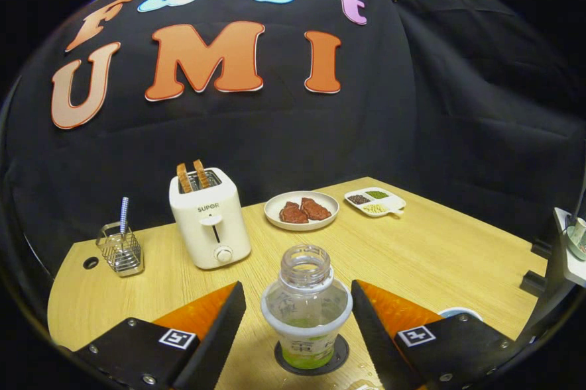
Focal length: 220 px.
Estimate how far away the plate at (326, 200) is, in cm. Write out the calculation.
Actual size ≈ 18.3 cm
Edges: (264, 210), (338, 210)
Size in pixels = 338 - 264 = 74 px
Depth = focal length * actual size / size in pixels = 220 * 18.3 / 74 = 54.4 cm
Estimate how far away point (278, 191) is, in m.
0.68
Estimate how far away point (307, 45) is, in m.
0.53
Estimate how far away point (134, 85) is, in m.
0.35
